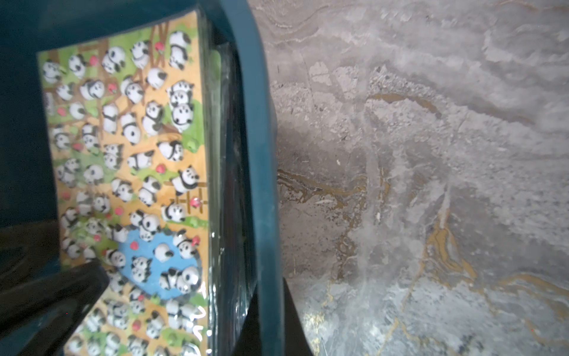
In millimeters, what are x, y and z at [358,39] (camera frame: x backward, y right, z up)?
(-125, 53, 79)

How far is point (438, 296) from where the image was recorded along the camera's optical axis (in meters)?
0.111

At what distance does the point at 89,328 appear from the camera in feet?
0.319

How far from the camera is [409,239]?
115 mm

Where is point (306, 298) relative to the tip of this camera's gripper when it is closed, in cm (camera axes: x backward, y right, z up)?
(-3.3, 2.0, -2.3)

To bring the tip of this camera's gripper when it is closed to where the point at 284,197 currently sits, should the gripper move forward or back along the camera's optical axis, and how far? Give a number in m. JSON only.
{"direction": "forward", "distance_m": 0.039}

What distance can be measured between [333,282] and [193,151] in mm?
110

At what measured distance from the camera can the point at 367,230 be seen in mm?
121

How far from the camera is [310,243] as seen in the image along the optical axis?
0.423 feet

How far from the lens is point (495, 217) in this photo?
0.106 m

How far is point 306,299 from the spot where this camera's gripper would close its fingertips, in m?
0.046

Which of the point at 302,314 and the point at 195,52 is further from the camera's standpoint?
the point at 302,314

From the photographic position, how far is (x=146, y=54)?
8.3cm

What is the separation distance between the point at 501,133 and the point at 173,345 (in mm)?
191

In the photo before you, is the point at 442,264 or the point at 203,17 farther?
the point at 442,264

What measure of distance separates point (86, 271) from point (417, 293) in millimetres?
164

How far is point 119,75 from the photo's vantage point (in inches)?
3.44

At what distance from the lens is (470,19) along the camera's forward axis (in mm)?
111

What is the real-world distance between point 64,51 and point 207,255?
11.3 centimetres

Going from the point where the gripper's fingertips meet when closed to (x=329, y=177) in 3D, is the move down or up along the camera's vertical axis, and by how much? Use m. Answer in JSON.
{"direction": "up", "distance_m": 0.050}

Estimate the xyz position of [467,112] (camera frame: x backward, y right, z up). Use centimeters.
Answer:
(-11.0, 10.7, 3.3)

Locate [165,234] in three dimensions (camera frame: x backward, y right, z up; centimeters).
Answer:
(-8.7, -4.7, -2.4)

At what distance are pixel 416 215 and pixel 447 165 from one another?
31mm

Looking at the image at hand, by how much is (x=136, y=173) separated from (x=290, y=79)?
0.342ft
